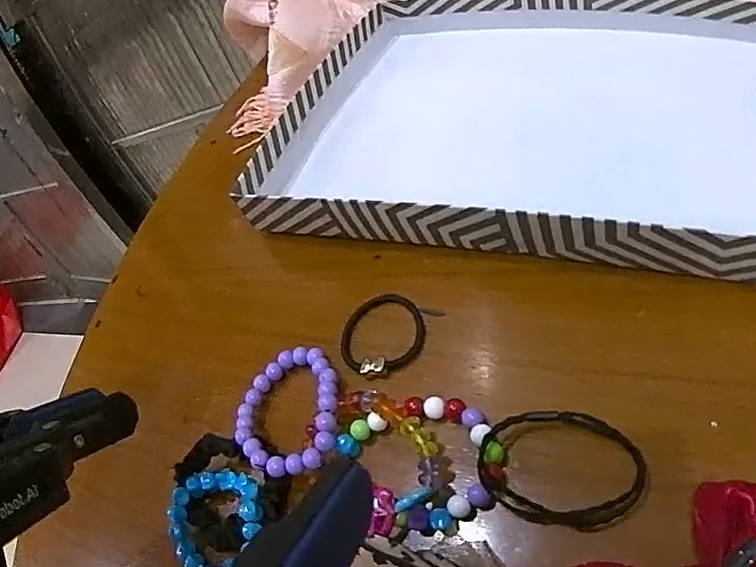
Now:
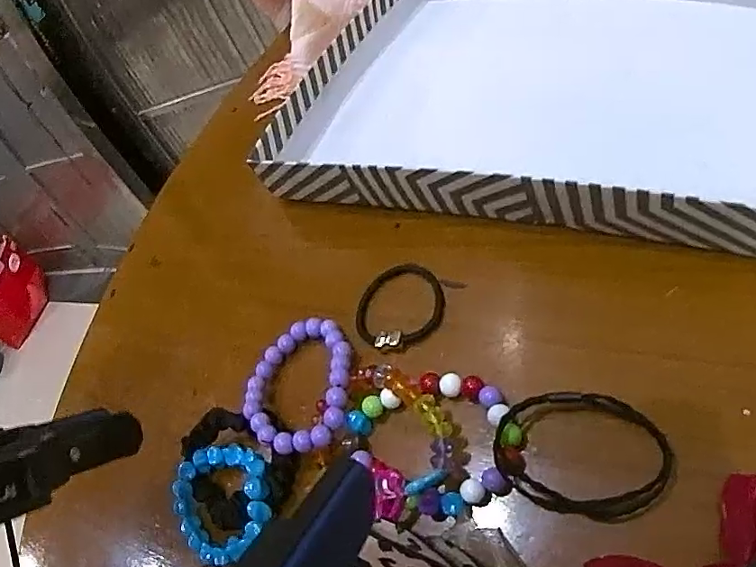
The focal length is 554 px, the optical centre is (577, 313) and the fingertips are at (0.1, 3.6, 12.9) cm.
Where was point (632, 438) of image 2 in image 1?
[608, 452]
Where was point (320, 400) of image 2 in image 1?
[309, 425]
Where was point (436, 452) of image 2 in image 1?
[423, 471]
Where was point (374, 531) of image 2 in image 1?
[367, 545]
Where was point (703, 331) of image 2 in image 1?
[670, 350]
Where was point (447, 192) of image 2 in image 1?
[425, 224]
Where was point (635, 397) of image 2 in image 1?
[609, 414]
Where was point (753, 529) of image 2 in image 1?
[726, 532]
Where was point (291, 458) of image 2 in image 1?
[283, 481]
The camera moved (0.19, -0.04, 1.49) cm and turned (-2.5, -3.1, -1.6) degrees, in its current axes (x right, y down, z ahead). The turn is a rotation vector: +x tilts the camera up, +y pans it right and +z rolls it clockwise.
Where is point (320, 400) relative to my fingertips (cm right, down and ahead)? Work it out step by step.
Match in image 1: (309, 425)
Lens distortion: too large to triangulate
Depth by eye ~ 22.4 cm
Right of the camera ~ -11.4 cm
Down from the camera ~ 3.8 cm
From the fingertips = (right, down, depth) - fingertips = (-11.4, 3.8, 22.4) - (0.1, 3.6, 12.9) = (-11.5, 0.2, 9.5) cm
Between the fingers? no
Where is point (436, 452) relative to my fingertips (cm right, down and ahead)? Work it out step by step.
Match in image 1: (423, 471)
Lens distortion: too large to triangulate
Depth by eye ~ 20.0 cm
Right of the camera ~ -5.3 cm
Down from the camera ~ 5.3 cm
From the fingertips = (right, down, depth) - fingertips = (-5.3, 5.3, 20.0) - (0.1, 3.6, 12.9) = (-5.4, 1.7, 7.1) cm
Between the fingers? no
